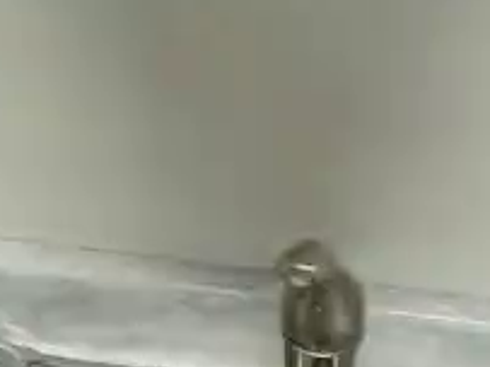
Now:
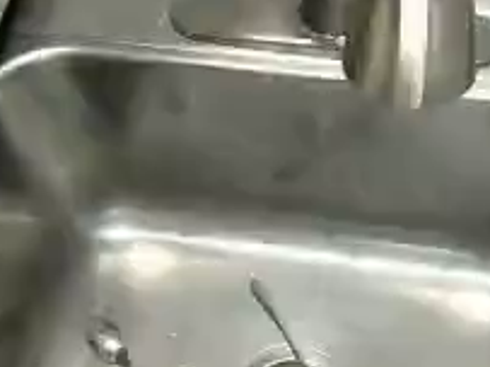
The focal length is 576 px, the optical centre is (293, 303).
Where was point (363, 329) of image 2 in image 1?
out of view
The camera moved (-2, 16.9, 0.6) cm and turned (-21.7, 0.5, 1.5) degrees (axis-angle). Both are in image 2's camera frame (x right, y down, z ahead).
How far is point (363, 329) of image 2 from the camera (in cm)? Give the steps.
In image 1: out of view, so can't triangulate
Depth ~ 58.7 cm
